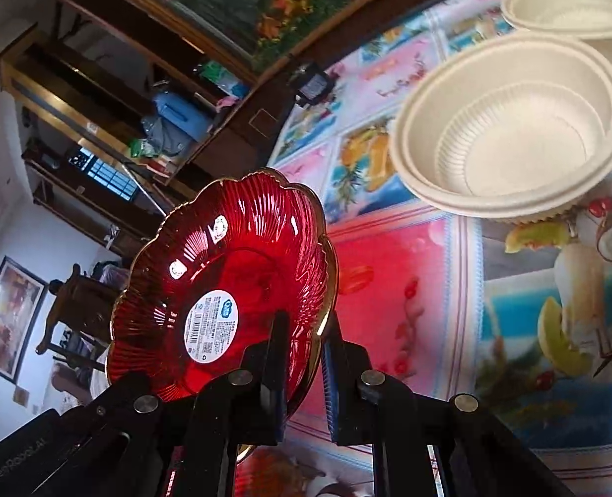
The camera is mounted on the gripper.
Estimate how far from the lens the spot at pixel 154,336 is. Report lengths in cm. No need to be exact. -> I'd say 17 centimeters.
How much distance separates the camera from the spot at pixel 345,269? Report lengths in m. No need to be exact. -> Roughly 0.22 meters.
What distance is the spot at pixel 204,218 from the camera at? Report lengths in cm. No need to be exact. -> 18 centimeters.
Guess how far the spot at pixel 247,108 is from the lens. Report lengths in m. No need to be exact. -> Looks like 1.31 meters.
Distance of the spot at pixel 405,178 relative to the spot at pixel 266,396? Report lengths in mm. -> Somewhere around 120 millimeters.
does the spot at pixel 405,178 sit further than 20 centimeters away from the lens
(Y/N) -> N
